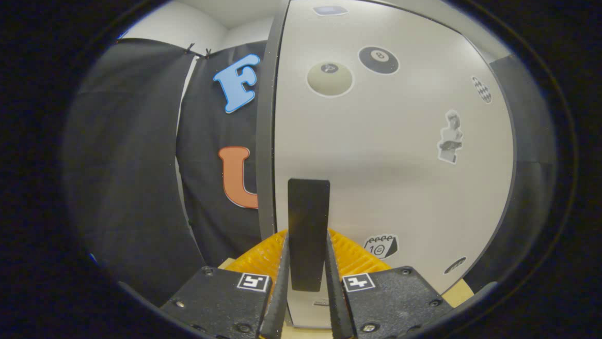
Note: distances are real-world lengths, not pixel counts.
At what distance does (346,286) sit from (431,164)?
0.499ft

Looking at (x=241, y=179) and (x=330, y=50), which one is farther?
(x=241, y=179)

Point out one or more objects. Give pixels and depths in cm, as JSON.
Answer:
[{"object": "shoe cabinet door", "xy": [393, 174], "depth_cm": 14.6}]

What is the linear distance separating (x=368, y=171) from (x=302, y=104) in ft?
0.326

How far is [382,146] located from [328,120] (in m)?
0.059

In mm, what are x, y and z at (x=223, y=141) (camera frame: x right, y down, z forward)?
(-425, -173, 846)

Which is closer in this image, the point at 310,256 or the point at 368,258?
the point at 368,258

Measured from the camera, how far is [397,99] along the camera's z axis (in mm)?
137

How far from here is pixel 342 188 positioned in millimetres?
157

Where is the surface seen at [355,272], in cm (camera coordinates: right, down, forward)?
(3.2, 6.9, 7.8)

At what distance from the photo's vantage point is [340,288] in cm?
6.3

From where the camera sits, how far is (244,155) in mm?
818

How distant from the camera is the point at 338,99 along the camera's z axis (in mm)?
150

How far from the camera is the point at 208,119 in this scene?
84.7cm

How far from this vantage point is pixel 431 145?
0.133 meters

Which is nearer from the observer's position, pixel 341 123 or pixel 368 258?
pixel 368 258

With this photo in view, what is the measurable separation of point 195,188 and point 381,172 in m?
1.024

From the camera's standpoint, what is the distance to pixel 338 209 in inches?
6.24
